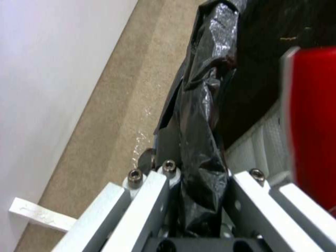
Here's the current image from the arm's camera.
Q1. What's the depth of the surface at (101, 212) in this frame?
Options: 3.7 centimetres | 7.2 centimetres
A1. 7.2 centimetres

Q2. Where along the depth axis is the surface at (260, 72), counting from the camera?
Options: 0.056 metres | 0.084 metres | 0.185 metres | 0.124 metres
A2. 0.185 metres

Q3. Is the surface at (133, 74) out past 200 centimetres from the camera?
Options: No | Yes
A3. No

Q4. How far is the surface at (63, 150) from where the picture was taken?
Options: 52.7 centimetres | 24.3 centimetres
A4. 52.7 centimetres

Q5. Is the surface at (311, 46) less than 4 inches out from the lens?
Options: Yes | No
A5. No

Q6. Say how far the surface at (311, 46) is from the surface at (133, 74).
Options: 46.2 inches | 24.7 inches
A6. 24.7 inches

